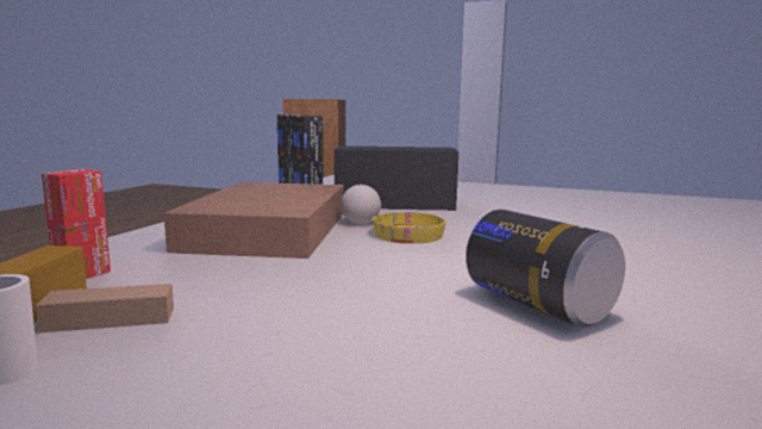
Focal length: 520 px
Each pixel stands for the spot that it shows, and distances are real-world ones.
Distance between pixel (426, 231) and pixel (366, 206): 0.108 m
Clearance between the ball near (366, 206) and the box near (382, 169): 0.083 m
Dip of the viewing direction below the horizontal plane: 12°
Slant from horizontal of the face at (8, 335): 88°
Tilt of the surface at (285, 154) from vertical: 0°
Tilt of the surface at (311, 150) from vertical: 0°
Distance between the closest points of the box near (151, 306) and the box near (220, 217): 0.152 m
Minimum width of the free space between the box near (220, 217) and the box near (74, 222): 0.072 m
